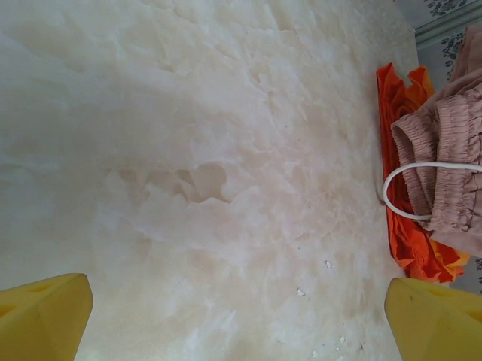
### Relative to the hand, does the cloth seen at <425, 259> fall on the left or right? Answer in JSON.
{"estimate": "right"}

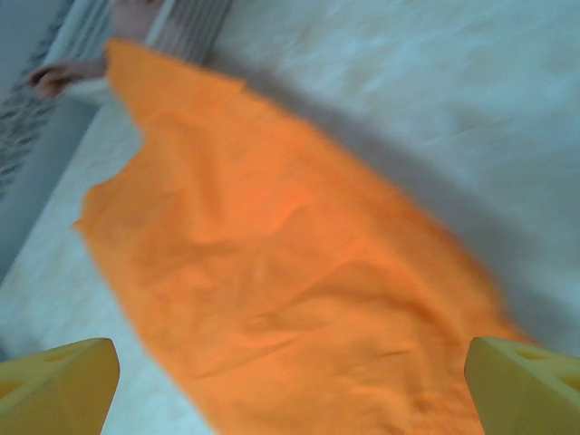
### Relative to the hand, does the cloth seen at <304, 303> fall on the left or right? Answer in JSON.
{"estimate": "right"}

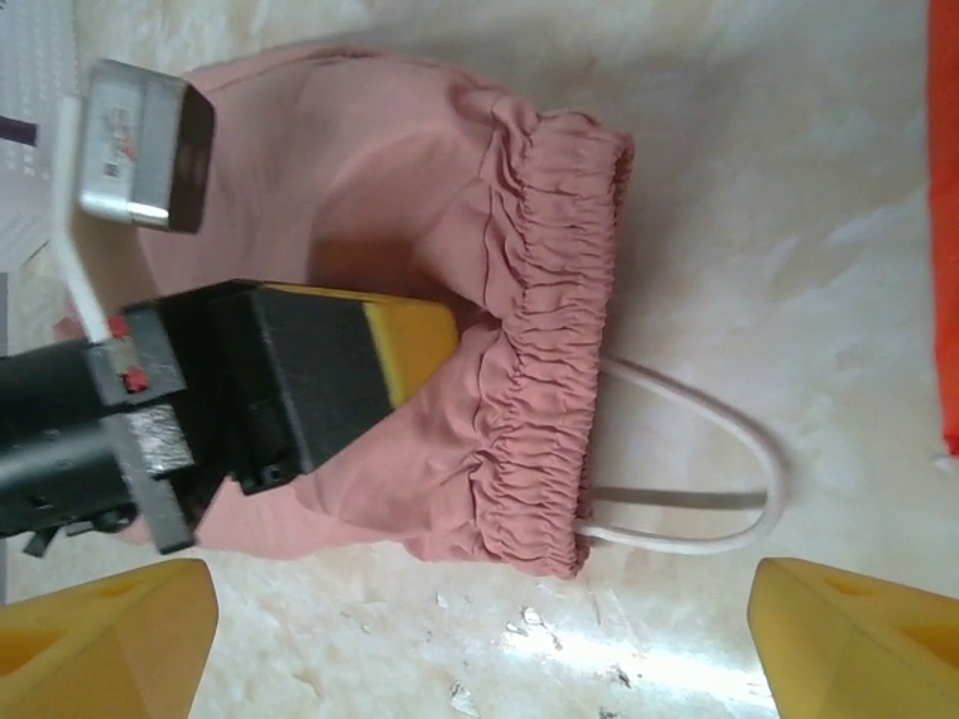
### Relative to the hand, does the cloth seen at <405, 134> fall on the left or right? Answer in JSON.
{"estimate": "left"}

